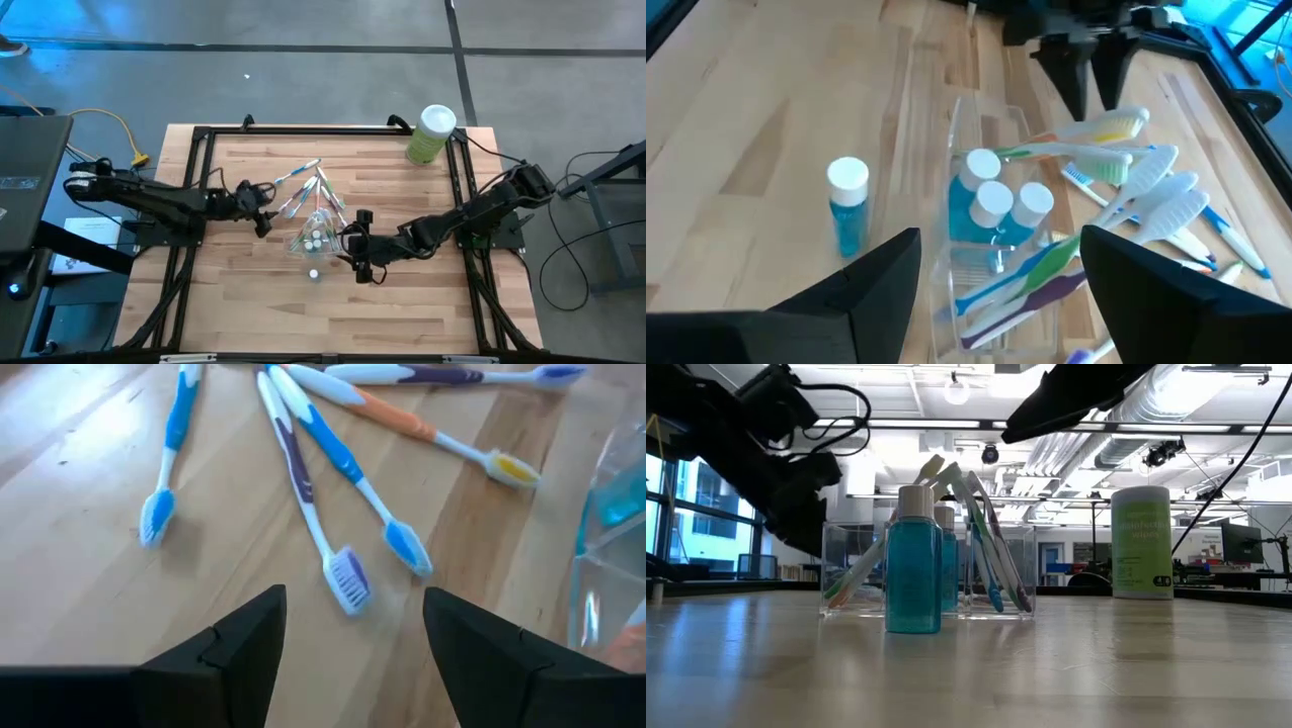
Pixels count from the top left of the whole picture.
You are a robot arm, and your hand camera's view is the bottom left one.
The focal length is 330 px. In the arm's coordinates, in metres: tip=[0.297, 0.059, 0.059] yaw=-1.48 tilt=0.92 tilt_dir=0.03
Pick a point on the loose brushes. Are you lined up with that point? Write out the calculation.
Loose brushes: at (352, 595)
Where the gripper would land if lowered straight down: (339, 648)
Offset right in the image ≈ 0.005 m
Offset up in the image ≈ 0.022 m
Image right, in the arm's axes = (cos(yaw), sin(yaw)) = (cos(-1.48), sin(-1.48)) = (0.091, -0.996)
Image up, in the arm's axes = (-sin(yaw), cos(yaw)) = (0.996, 0.091)
Move = offset right · image right + offset up · image up = 0.005 · (0.091, -0.996) + 0.022 · (0.996, 0.091) = (0.022, -0.003) m
Goal = tip + move = (0.297, 0.059) + (0.022, -0.003) = (0.319, 0.056) m
Distance to move = √(0.022² + (-0.003)²) = 0.022 m
Lined up (within 0.02 m)? 0.022 ≥ 0.02, so no
